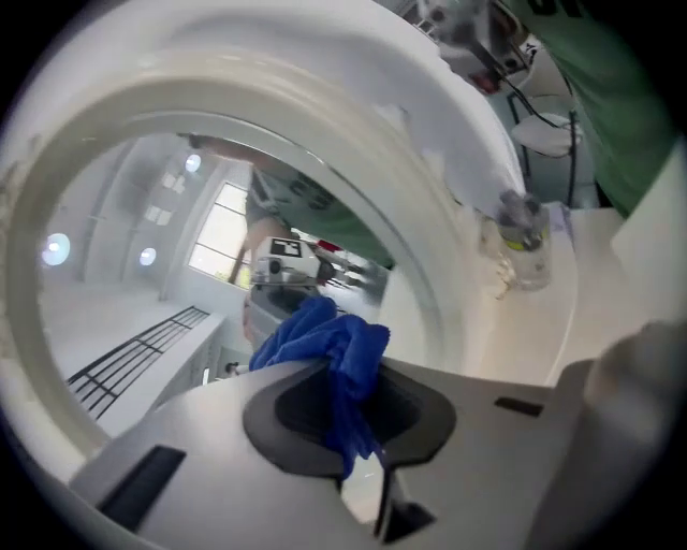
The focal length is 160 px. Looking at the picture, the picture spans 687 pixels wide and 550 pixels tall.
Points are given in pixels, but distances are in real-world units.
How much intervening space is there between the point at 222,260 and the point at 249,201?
15.596 feet

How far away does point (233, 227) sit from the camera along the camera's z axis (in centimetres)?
412.7

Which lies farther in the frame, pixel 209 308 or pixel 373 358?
pixel 209 308

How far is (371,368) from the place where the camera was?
3.35 inches

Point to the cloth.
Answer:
(323, 338)

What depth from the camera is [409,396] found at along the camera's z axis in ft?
0.20

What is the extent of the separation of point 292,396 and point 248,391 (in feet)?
0.07

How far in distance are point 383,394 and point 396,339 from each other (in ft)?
1.50

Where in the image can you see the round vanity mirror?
(162, 270)

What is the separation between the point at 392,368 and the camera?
8.5 cm

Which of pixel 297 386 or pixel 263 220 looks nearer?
pixel 297 386

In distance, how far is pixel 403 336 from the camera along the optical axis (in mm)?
467

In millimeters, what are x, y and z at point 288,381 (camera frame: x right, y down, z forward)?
(-26, 50, 66)

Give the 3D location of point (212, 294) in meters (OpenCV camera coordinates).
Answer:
(-3.710, 0.533, 3.848)

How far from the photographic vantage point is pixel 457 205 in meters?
0.17

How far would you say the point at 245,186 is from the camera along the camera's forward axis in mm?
4157

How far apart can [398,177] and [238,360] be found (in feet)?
18.63

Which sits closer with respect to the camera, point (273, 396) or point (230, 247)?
point (273, 396)

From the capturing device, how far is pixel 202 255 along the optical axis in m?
3.80
